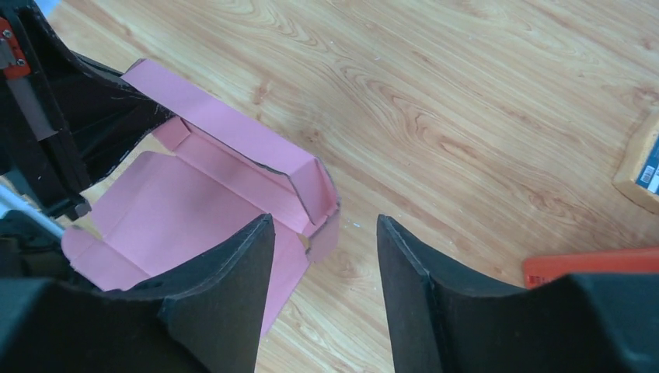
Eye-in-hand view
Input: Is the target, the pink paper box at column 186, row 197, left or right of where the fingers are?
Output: Left
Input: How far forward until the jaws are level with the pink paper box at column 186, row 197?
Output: About 6.9 centimetres
